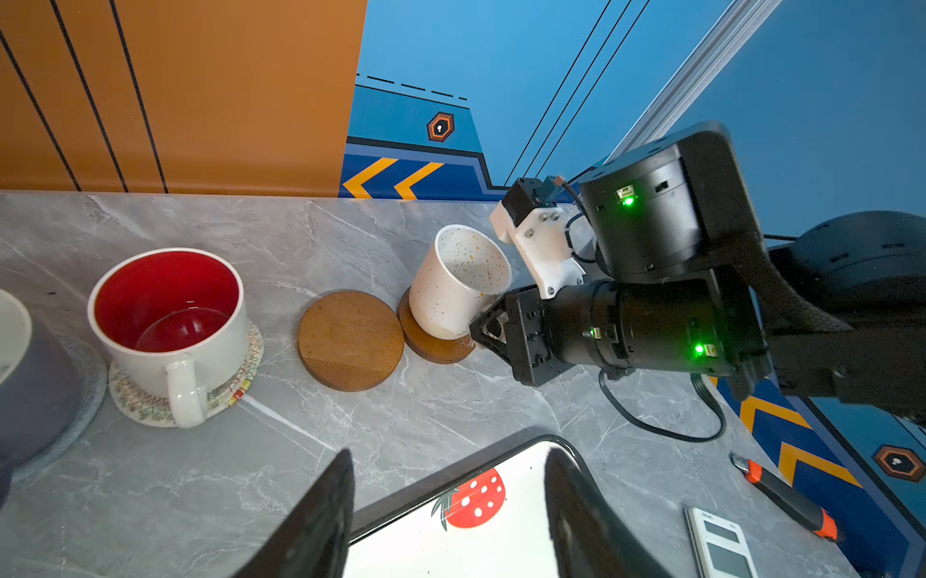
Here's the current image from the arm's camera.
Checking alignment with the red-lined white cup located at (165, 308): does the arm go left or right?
left
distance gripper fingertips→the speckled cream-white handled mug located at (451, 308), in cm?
23.1 cm
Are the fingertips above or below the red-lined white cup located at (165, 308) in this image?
below
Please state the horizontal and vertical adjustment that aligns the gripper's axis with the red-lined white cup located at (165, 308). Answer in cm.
23.8 cm left, then 5.2 cm down
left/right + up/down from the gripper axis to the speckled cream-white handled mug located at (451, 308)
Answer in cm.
0.3 cm right, then 7.7 cm down
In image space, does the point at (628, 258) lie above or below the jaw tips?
above
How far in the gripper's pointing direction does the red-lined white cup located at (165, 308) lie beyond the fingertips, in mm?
177 mm
